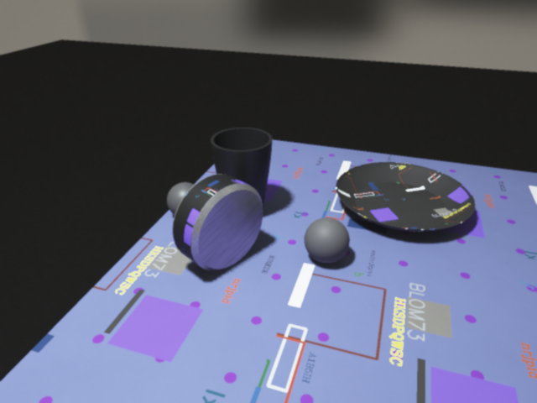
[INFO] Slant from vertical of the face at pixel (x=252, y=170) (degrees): 6
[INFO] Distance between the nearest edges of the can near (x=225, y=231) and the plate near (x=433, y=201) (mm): 100
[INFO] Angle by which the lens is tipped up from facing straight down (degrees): 59
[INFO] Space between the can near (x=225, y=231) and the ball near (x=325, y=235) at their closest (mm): 42
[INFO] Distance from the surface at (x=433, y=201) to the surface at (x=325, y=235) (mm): 183
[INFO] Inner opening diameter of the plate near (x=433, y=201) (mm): 149
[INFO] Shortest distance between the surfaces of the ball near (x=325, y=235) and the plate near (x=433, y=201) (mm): 38
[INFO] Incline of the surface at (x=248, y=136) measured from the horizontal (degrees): 87
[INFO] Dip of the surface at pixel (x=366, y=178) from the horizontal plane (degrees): 33
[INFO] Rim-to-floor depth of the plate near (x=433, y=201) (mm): 17
